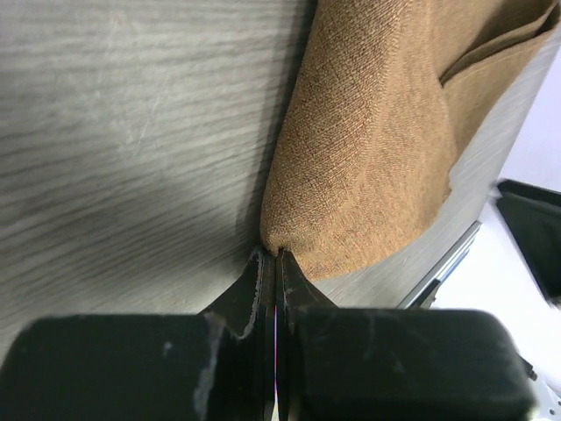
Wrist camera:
Of the surface at (91,150) and the surface at (358,48), nearest the camera position is the surface at (91,150).
The distance from the camera to the surface at (259,308) comes out to 82 mm.
Ranking the surface at (237,228) and the surface at (182,197) by depth, the farther comes out as the surface at (237,228).
The surface at (74,245) has a depth from the camera of 89 mm.
Going straight from the surface at (514,40) to the surface at (91,150) covers 282 mm.
The distance between the lens and the surface at (514,40) is 238 mm.
Straight-line distance, the surface at (358,48) to the surface at (237,228): 79 mm.
distance from the surface at (74,245) to the surface at (182,197) is roughly 33 mm
